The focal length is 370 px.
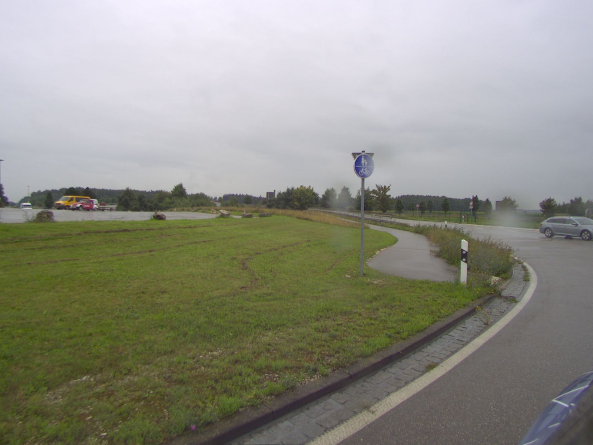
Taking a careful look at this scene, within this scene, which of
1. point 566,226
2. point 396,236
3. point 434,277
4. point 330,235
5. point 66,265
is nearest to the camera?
point 66,265

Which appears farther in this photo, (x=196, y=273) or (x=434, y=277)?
(x=434, y=277)

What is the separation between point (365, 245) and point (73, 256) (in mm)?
11844

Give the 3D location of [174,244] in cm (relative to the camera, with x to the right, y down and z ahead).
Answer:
(-357, 63, 1052)

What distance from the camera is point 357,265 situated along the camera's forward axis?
11.0 meters

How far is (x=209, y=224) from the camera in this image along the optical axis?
1629cm

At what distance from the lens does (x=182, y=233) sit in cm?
1263

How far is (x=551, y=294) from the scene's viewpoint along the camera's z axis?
7964mm

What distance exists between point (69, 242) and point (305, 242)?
9.00 m

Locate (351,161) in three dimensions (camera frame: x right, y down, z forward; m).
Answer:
(1.39, -1.51, 9.52)

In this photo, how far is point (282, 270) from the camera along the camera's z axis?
9.27 meters

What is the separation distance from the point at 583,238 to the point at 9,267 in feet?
98.9

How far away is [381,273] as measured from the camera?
31.6 feet

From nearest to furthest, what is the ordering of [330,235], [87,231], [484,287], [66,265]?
[66,265], [484,287], [87,231], [330,235]

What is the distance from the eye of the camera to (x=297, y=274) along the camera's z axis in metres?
8.99

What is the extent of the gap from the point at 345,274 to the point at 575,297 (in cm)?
469

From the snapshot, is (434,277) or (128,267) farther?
(434,277)

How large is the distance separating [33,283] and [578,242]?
2625cm

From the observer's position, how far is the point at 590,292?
832 centimetres

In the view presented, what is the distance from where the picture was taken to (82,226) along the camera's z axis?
10964mm

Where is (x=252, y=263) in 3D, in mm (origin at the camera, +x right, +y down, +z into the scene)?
(-1167, 1029, 9653)

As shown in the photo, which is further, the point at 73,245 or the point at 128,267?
the point at 73,245

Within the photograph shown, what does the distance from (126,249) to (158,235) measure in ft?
8.10
